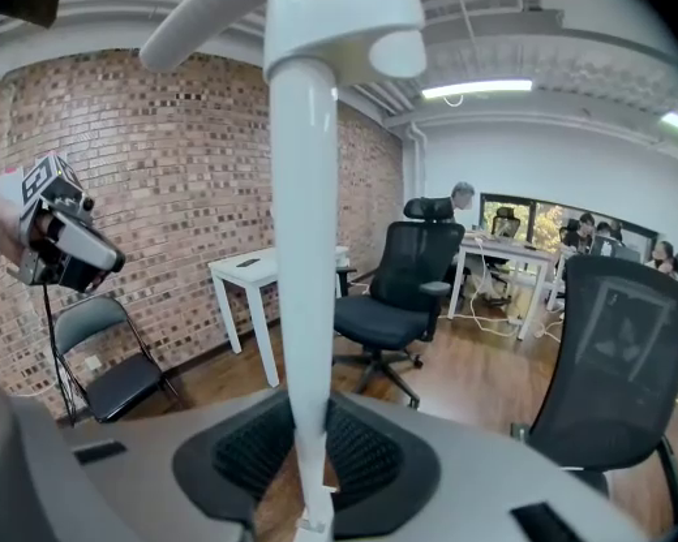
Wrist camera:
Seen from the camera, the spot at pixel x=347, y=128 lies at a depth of 7.2 ft.
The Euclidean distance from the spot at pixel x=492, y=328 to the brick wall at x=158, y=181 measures 9.4 ft.
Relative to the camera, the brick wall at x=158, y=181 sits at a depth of 2.8 ft.
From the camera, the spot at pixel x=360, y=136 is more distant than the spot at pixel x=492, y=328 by 2.6 ft.
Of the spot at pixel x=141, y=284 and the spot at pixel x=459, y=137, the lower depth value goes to the spot at pixel x=141, y=284.
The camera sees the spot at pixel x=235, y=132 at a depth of 3.9 ft.
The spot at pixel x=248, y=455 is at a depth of 0.2 ft.
